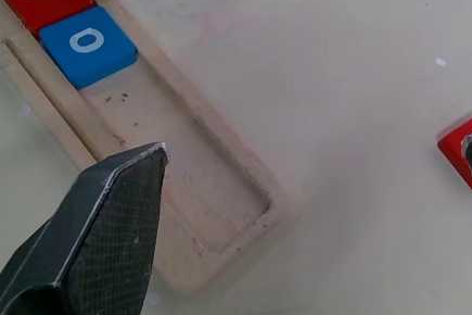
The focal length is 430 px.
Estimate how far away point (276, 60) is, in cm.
20.8
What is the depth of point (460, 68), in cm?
22.4
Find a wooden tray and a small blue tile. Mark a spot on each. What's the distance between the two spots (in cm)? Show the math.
Wooden tray: at (224, 199), depth ≈ 17.3 cm
Small blue tile: at (86, 43), depth ≈ 19.1 cm
Difference across the image ≈ 9.2 cm
Depth difference = 19.1 - 17.3 = 1.8 cm
Straight-line distance = sqrt(difference across the image^2 + depth difference^2) = sqrt(9.2^2 + 1.8^2) = 9.4 cm
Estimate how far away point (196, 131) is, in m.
0.185
